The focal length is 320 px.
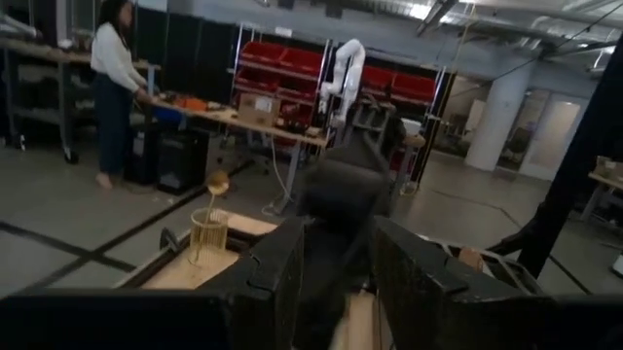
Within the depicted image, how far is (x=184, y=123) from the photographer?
319.2cm

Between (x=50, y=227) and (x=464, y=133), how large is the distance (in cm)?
498.1

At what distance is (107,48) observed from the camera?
7.793 feet

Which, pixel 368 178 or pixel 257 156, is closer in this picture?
pixel 368 178

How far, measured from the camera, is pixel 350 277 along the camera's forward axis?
0.276 meters

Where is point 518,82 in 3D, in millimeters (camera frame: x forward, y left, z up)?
(4468, -2933, 1372)

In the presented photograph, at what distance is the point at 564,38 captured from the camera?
420.6 cm

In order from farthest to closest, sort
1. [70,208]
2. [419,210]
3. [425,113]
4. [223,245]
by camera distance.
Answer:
1. [425,113]
2. [419,210]
3. [70,208]
4. [223,245]

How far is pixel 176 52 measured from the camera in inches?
165.96

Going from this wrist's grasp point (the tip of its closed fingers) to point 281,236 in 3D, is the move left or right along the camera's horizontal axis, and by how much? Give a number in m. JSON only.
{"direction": "left", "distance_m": 0.019}

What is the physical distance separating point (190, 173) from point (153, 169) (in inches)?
13.36

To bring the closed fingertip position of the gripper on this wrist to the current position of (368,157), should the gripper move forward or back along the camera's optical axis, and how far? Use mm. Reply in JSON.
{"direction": "forward", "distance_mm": 204}

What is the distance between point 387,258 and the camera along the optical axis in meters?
0.090

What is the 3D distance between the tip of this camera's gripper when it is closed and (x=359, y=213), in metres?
0.164

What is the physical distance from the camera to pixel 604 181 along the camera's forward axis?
4.057 metres

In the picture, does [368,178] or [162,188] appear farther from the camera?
[162,188]

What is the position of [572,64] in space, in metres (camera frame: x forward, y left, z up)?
(4.304, -3.582, 1.565)

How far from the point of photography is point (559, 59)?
14.158 ft

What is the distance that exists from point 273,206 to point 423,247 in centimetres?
299.6

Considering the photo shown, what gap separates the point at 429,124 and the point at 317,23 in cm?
216.9

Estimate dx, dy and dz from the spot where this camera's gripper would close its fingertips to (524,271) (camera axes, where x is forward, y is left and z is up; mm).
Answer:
(453, -370, -150)

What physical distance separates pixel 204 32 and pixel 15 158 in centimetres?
257.4

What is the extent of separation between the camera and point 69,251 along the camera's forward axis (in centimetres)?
188.1

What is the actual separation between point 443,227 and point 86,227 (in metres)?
3.141

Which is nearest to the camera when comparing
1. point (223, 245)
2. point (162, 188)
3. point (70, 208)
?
point (223, 245)

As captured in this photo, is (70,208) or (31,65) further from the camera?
(31,65)

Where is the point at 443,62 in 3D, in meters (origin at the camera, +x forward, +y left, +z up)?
(4.526, -1.876, 1.665)
